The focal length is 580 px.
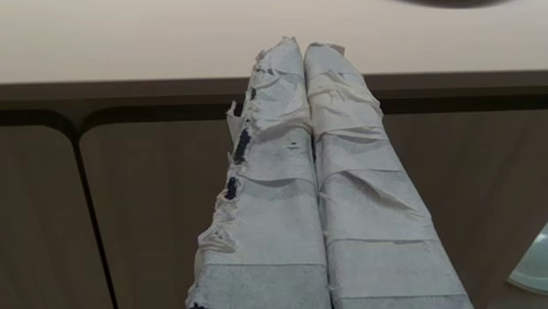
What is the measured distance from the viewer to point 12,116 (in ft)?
1.238

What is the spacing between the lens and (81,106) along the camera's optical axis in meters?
0.380

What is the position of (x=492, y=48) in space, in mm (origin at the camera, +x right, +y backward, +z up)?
(158, -411, 77)

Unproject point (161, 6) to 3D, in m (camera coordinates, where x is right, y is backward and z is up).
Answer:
(-0.084, -0.416, 0.111)

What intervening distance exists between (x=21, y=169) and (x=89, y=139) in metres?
0.060

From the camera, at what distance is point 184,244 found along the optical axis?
0.502 metres

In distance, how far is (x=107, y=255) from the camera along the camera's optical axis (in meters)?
0.502

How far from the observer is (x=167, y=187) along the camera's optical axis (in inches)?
17.39

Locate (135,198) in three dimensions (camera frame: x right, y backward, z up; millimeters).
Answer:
(-108, -446, -33)

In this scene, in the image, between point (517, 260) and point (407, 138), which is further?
point (517, 260)

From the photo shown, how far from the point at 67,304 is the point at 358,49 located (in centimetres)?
37.6

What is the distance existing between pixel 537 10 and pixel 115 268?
1.368 ft

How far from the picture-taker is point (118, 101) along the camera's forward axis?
381 millimetres

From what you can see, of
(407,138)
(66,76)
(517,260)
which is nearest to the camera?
(66,76)

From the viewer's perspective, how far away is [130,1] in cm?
41.9

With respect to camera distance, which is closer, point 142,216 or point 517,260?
point 142,216

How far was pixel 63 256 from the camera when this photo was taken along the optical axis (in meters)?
0.495

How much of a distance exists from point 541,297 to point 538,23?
44.6 cm

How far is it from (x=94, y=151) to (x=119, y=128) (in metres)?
0.029

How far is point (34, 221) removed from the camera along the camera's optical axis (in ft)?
1.489

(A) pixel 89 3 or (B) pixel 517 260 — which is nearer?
(A) pixel 89 3

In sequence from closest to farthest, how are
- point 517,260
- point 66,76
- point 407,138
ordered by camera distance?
point 66,76
point 407,138
point 517,260

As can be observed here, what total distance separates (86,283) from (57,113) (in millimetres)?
213
